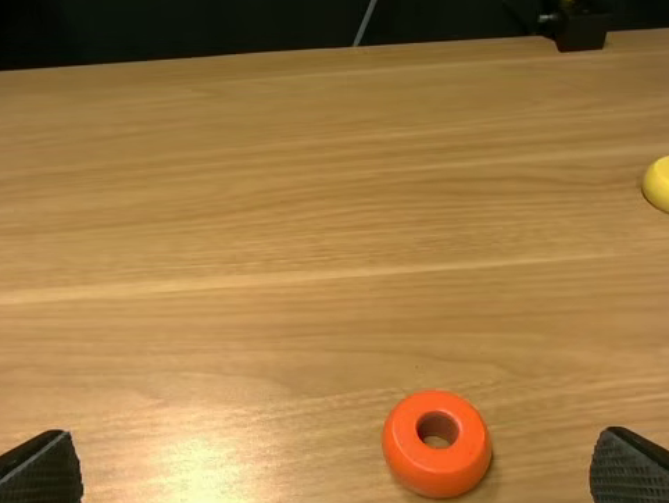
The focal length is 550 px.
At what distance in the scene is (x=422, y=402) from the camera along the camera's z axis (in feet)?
0.730

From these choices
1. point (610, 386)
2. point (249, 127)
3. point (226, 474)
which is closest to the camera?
point (226, 474)

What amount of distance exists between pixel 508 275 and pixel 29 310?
0.886 ft

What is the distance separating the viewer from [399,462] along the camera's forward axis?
0.206 metres

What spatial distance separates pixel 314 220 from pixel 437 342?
0.123 metres

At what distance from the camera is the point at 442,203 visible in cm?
36.3

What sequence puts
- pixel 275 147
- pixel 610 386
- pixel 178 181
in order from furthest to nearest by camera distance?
pixel 275 147
pixel 178 181
pixel 610 386

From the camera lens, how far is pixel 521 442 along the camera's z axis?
22.8cm

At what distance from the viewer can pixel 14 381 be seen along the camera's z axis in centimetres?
26.2

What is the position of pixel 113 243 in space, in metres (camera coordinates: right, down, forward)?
(-0.141, -0.005, 0.344)

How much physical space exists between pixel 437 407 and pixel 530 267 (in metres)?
0.127

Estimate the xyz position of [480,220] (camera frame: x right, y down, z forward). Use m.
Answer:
(0.093, -0.020, 0.346)

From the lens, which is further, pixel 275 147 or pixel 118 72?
pixel 118 72

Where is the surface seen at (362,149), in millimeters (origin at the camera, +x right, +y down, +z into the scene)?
(22, -78, 420)

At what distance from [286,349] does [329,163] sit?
0.586 ft

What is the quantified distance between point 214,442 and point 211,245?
0.455 ft

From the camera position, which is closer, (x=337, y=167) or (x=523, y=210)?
(x=523, y=210)

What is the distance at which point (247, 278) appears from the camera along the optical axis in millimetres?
313

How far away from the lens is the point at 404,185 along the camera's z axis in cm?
38.1

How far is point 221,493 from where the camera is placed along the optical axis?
21.5 centimetres

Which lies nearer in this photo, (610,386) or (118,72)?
(610,386)

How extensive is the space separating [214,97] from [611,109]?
0.344 m

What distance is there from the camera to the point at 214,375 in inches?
10.27
